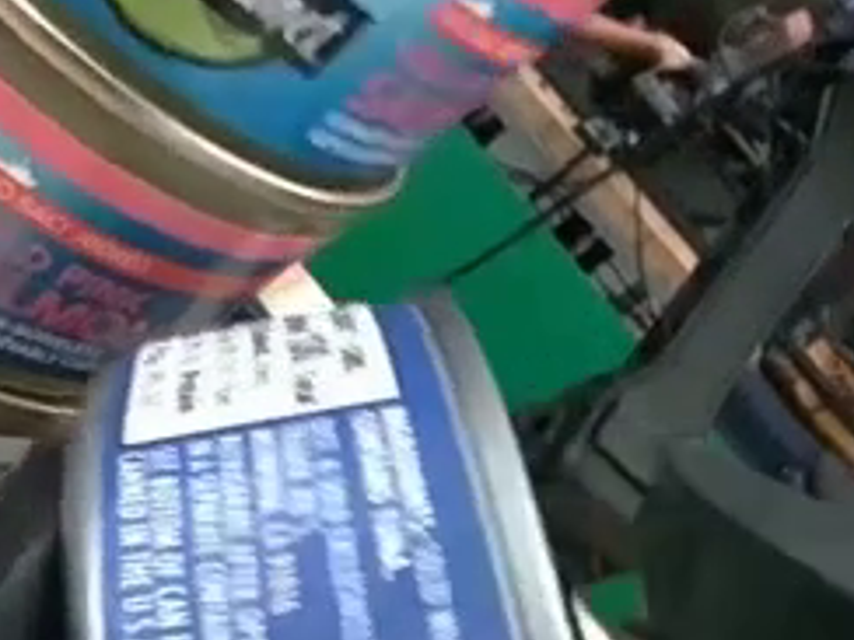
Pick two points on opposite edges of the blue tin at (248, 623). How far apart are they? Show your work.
Actual size ≈ 3.4 cm
Edges: (69, 634), (562, 605)
Size in the image = √((562 − 69)² + (634 − 605)²) = 494 px
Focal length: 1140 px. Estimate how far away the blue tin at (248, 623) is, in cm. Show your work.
Distance from the camera = focal length × actual size / size in the image = 1140 × 3.4 / 494 = 7.8 cm
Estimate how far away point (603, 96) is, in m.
1.52
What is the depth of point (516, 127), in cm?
152.9
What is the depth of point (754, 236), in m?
0.60
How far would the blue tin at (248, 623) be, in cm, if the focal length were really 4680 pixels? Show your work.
Distance from the camera = focal length × actual size / size in the image = 4680 × 3.4 / 494 = 32.2 cm
